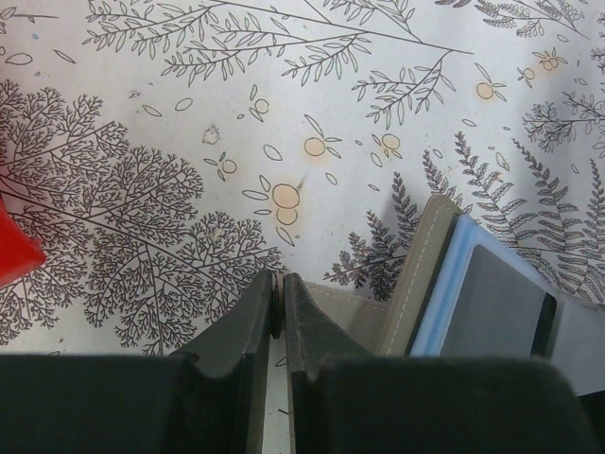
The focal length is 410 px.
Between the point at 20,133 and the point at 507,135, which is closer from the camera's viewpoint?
the point at 20,133

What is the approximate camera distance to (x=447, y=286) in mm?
140

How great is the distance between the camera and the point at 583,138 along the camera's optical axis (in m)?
0.200

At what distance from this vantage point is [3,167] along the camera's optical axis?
0.445 feet

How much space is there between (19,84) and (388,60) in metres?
0.146

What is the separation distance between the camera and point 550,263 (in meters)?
0.185

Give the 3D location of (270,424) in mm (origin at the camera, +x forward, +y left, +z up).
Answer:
(144, 12, -71)

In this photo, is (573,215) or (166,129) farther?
(573,215)

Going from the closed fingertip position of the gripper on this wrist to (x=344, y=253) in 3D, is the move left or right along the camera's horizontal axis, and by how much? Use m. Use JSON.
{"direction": "right", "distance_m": 0.025}

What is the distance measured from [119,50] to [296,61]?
69 millimetres

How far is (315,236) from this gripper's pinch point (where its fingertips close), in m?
0.024

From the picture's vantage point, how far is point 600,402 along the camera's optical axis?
0.451 ft

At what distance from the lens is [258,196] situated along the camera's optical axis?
0.156m

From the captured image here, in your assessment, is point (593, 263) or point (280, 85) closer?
point (280, 85)

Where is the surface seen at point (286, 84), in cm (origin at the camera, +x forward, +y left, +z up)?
(16.6, 0.7, 5.8)

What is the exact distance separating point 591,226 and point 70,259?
8.75 inches

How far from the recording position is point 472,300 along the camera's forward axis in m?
0.144

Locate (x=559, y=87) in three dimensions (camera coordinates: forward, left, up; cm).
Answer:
(20.1, -12.4, 6.7)

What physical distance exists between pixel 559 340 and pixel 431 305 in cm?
6.9

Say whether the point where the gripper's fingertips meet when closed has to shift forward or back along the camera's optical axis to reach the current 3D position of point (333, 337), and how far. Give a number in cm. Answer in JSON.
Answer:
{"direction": "back", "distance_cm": 6.0}

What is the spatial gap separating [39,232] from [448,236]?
14.1cm

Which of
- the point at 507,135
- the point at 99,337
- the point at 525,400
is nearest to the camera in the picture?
the point at 525,400

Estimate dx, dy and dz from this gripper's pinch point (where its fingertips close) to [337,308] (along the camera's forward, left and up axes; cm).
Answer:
(0.6, -2.2, -1.1)

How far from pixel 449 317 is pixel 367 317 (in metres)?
0.030

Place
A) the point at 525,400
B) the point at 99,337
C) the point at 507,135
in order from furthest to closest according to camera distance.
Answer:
the point at 507,135
the point at 99,337
the point at 525,400

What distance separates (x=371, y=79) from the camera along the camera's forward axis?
0.578ft

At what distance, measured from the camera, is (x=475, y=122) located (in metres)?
0.186
